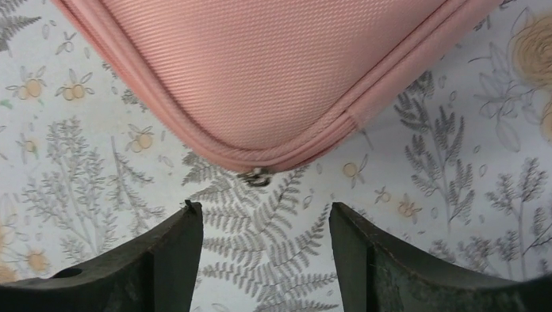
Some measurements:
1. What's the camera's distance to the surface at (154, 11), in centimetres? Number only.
12.6
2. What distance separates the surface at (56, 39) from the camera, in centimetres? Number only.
23.9
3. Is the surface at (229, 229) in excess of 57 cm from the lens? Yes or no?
no
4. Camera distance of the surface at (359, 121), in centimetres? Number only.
13.2
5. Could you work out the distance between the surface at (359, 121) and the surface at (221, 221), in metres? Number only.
0.134
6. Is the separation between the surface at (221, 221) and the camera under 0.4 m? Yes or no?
yes
